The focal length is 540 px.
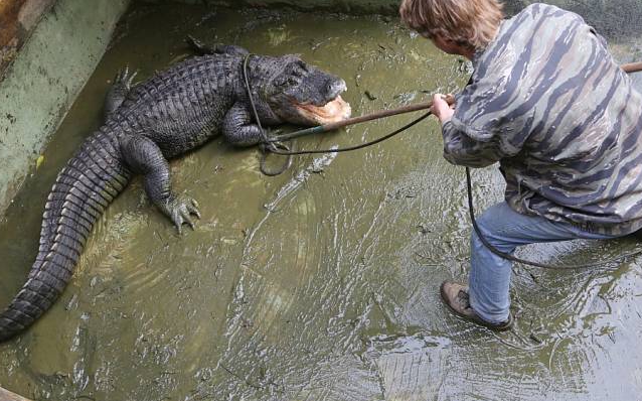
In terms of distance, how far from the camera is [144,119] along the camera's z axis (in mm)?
3429

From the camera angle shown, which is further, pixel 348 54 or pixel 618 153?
pixel 348 54

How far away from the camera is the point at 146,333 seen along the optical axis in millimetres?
2835

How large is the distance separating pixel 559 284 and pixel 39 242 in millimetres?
2862

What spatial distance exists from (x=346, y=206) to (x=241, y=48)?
1.58 m

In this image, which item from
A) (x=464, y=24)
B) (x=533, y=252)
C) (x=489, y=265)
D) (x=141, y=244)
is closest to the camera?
(x=464, y=24)

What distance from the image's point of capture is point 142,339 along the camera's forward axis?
282 centimetres

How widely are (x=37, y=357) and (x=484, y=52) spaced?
269 centimetres

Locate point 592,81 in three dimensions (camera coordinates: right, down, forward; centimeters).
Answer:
(80, -35, 162)

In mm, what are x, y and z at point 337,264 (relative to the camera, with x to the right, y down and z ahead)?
(87, 338, 2874)

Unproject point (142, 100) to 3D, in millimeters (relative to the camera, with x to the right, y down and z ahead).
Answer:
(-1190, -667, 3511)

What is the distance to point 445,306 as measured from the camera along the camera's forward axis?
2634 millimetres

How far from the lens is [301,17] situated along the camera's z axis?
398 cm

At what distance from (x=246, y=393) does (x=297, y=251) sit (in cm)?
78

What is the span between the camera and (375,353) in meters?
2.57

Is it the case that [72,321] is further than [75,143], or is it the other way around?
[75,143]

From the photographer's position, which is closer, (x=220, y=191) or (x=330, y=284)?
(x=330, y=284)

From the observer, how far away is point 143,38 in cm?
416

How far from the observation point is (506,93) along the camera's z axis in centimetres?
158

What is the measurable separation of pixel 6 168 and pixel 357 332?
2519mm

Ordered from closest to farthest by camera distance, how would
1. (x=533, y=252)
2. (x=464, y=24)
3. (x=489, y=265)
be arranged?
(x=464, y=24) → (x=489, y=265) → (x=533, y=252)

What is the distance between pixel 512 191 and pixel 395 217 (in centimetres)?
99

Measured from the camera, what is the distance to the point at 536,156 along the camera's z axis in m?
1.77
